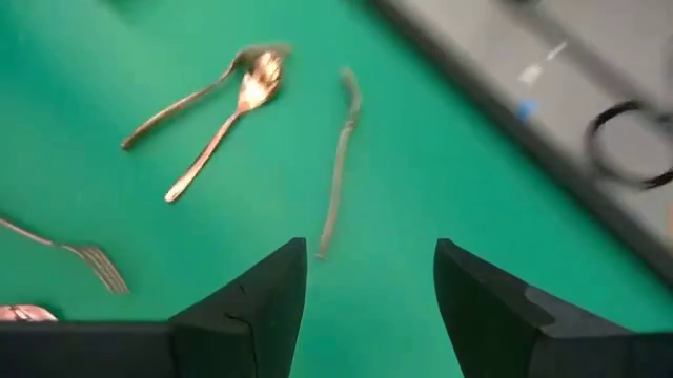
Q1. Shifting the gripper to the camera's right: is that moving closer to the thin copper handle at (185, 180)?
A1. no

Q2. For someone looking through this camera's viewfinder, is the thin copper handle on their left or right?
A2. left

